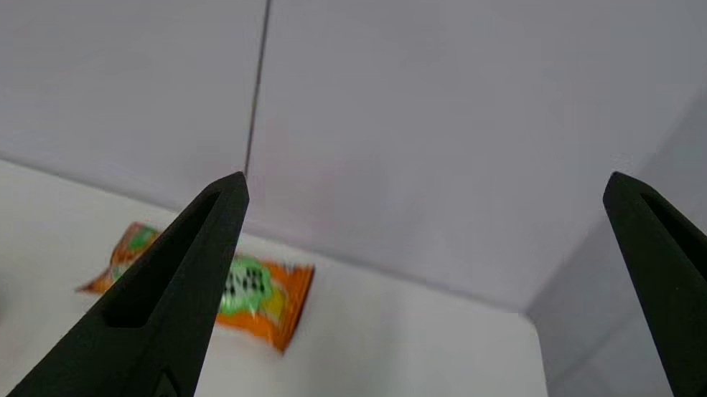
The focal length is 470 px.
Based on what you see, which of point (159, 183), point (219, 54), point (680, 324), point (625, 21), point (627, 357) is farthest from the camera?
point (627, 357)

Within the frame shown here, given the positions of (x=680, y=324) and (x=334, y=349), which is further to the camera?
(x=334, y=349)

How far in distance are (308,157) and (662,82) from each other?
1.233 feet

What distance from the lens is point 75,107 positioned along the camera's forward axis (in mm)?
560

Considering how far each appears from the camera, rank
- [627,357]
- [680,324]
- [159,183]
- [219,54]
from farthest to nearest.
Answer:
1. [627,357]
2. [159,183]
3. [219,54]
4. [680,324]

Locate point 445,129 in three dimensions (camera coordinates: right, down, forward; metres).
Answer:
(0.100, -0.075, 0.497)

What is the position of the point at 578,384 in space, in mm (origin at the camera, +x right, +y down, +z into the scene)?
(425, 353, 845)

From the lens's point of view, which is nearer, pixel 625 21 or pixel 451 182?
pixel 625 21

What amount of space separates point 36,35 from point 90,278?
265mm

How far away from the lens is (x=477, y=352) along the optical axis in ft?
1.85

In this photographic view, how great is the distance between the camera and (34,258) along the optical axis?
524mm

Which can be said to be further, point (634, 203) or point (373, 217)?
point (373, 217)

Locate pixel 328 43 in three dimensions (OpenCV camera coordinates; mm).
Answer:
(-24, -153, 462)

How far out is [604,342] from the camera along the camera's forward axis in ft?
2.54

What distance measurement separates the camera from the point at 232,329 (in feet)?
1.68

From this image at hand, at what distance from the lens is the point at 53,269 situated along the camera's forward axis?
0.52 meters

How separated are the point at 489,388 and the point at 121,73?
0.55 m

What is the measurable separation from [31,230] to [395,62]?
0.46 meters

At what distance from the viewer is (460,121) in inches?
19.21

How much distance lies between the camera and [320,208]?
1.921 feet

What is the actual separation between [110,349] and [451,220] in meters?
0.52

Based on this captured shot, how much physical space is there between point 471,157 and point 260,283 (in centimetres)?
27.6

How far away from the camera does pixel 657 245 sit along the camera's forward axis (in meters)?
0.10
